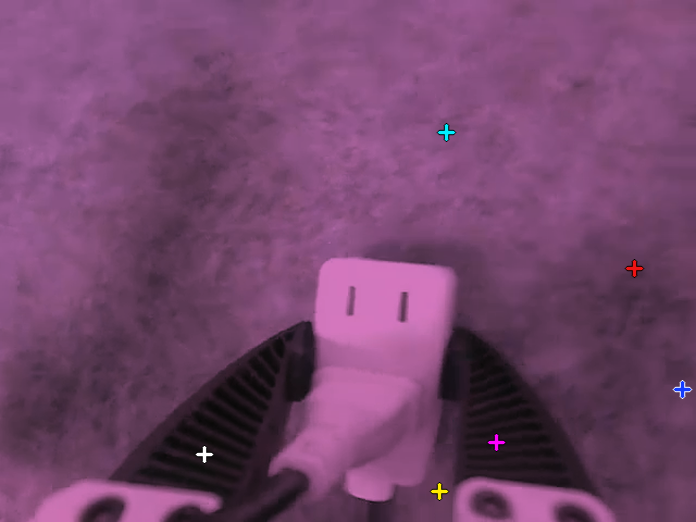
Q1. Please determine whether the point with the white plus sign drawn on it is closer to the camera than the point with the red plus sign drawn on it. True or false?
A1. true

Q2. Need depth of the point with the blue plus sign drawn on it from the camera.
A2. ~11.4 cm

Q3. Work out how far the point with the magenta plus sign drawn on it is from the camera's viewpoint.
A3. ~8.7 cm

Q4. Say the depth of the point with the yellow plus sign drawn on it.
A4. ~13.3 cm

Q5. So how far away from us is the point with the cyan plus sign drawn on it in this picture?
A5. ~13.4 cm

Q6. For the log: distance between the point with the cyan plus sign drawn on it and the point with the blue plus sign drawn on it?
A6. ~8.4 cm

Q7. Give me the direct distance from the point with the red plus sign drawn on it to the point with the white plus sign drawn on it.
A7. ~10.3 cm

